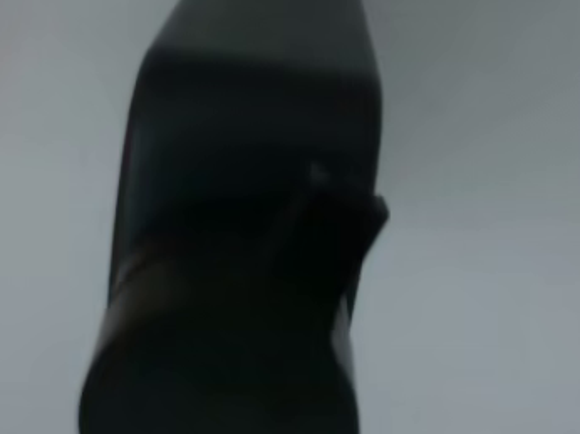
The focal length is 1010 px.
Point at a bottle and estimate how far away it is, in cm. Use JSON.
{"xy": [235, 250], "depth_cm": 12.1}
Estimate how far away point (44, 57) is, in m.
0.240
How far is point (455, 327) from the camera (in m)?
0.257
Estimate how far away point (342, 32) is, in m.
0.161
